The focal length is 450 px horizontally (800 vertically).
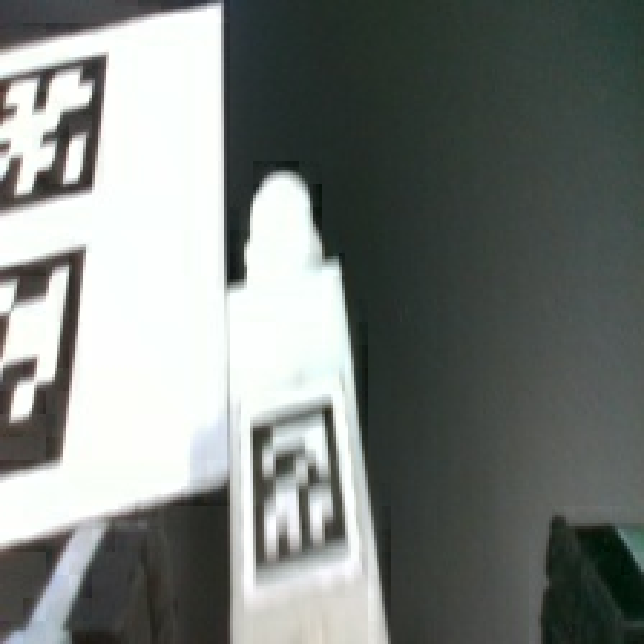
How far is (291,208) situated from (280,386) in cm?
3.7

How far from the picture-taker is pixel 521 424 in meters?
0.138

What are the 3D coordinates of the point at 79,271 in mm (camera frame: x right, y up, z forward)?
(-88, 9, 162)

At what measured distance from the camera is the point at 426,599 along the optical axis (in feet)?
0.400

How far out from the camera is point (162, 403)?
0.469ft

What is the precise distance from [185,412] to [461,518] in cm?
8.5

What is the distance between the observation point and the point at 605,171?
0.171 metres

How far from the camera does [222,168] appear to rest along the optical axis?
6.96 inches

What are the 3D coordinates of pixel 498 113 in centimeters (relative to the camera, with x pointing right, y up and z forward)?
(6.9, 4.6, 18.3)

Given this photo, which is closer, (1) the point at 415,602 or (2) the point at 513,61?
(1) the point at 415,602

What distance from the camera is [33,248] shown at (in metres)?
0.166

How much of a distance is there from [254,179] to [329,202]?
3.0 centimetres

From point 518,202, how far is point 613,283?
3.4 centimetres

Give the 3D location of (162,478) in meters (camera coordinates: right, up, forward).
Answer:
(-0.049, -0.027, 0.135)

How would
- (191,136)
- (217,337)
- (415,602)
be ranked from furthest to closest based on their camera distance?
(191,136)
(217,337)
(415,602)

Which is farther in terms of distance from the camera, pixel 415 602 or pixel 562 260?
pixel 562 260

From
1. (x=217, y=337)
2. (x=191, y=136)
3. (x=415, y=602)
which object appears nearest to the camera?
(x=415, y=602)

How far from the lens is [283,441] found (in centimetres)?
10.3

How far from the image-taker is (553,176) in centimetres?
17.1

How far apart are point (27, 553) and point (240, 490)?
0.074 meters

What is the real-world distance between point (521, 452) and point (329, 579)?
7.2 centimetres

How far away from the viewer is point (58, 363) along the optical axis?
0.149 metres

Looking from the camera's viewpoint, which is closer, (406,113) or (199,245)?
(199,245)
